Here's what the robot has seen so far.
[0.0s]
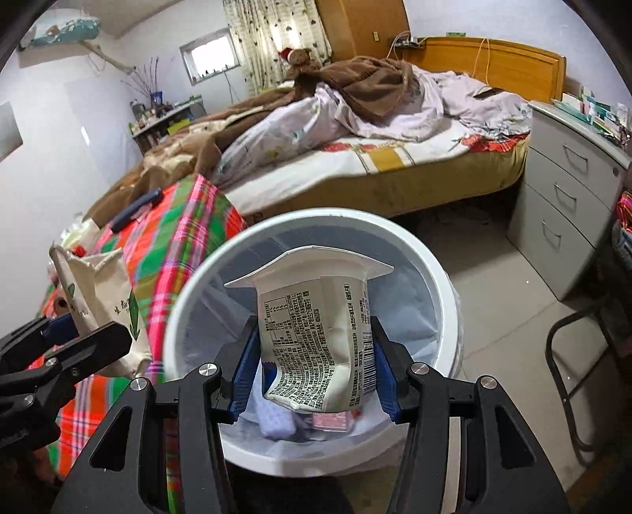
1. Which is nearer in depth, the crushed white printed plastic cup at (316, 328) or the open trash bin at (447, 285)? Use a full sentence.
In this photo, of the crushed white printed plastic cup at (316, 328) and the open trash bin at (447, 285), the one closer to the camera is the crushed white printed plastic cup.
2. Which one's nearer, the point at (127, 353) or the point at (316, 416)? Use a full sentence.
When the point at (127, 353) and the point at (316, 416) are compared by distance to the camera, the closer is the point at (127, 353).
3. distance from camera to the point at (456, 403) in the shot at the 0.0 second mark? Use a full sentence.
The camera depth at the point at (456, 403) in the shot at the 0.0 second mark is 0.060 m.
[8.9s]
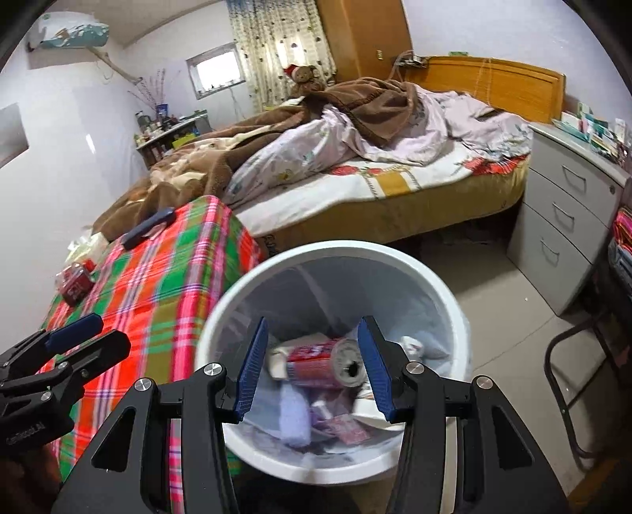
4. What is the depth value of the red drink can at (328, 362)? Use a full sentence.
Seen from the camera, the red drink can at (328, 362) lies at a depth of 0.198 m.
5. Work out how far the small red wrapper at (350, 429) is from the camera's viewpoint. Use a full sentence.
The image puts the small red wrapper at (350, 429) at a depth of 0.199 m.
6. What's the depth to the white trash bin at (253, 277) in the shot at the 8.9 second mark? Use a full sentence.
The distance between the lens and the white trash bin at (253, 277) in the shot at the 8.9 second mark is 0.259 m.
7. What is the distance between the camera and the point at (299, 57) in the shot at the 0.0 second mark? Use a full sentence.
Measured from the camera, the point at (299, 57) in the shot at the 0.0 second mark is 1.756 m away.
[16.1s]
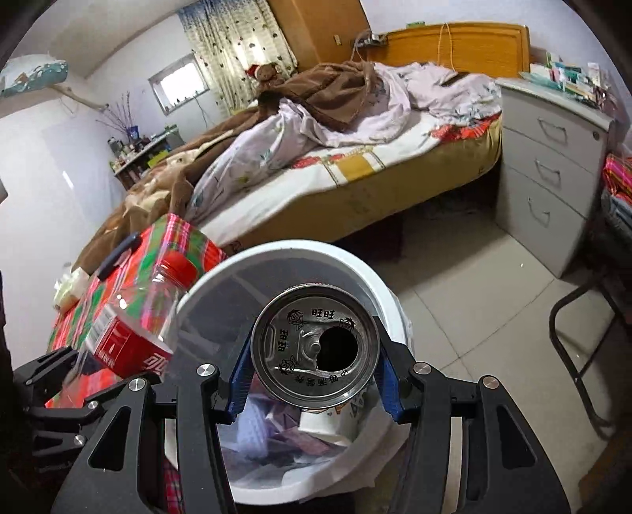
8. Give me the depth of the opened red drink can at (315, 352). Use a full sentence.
The opened red drink can at (315, 352) has a depth from the camera of 0.083 m.
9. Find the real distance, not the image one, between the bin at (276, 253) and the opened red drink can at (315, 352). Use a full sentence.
Between the bin at (276, 253) and the opened red drink can at (315, 352), the distance is 0.171 m.
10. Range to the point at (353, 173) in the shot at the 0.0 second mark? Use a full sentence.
The point at (353, 173) in the shot at the 0.0 second mark has a depth from the camera of 0.554 m.
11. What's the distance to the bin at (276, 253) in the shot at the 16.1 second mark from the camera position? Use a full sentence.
The estimated depth of the bin at (276, 253) in the shot at the 16.1 second mark from the camera is 0.245 m.
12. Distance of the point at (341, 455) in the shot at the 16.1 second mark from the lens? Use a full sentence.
The estimated depth of the point at (341, 455) in the shot at the 16.1 second mark from the camera is 0.101 m.
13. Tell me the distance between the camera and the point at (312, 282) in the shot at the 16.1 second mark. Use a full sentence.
Looking through the camera, the point at (312, 282) in the shot at the 16.1 second mark is about 0.245 m away.
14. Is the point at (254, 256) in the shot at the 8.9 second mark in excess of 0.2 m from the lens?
yep
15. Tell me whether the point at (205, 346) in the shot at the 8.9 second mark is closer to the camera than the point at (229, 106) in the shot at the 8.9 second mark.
yep
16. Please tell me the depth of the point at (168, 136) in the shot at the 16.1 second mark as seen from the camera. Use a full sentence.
The depth of the point at (168, 136) in the shot at the 16.1 second mark is 1.831 m.
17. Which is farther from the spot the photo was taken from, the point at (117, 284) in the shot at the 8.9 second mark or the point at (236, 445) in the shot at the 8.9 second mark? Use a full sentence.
Between the point at (117, 284) in the shot at the 8.9 second mark and the point at (236, 445) in the shot at the 8.9 second mark, the greater distance from the camera belongs to the point at (117, 284) in the shot at the 8.9 second mark.
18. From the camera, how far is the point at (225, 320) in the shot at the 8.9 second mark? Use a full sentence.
Looking through the camera, the point at (225, 320) in the shot at the 8.9 second mark is about 0.233 m away.
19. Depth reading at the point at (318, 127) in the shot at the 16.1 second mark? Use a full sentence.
In camera coordinates, the point at (318, 127) in the shot at the 16.1 second mark has a depth of 0.704 m.
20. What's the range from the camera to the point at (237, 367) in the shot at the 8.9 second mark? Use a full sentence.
The camera is separated from the point at (237, 367) in the shot at the 8.9 second mark by 0.079 m.
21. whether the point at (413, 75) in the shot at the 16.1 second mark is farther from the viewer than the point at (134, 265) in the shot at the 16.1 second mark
yep
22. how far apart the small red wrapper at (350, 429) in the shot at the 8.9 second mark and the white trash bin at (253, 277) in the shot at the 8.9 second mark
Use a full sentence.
In the real scene, the small red wrapper at (350, 429) in the shot at the 8.9 second mark and the white trash bin at (253, 277) in the shot at the 8.9 second mark are separated by 0.192 m, point to point.
